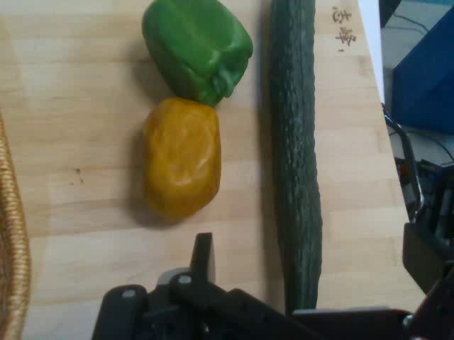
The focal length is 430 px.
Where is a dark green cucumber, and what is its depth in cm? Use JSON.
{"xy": [292, 88], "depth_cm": 33.1}
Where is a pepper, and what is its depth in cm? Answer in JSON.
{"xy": [199, 45], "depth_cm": 30.8}
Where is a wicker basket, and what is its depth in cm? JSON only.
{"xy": [15, 253], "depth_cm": 27.2}
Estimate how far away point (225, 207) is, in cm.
33.7
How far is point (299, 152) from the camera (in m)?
0.319
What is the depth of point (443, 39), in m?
1.207
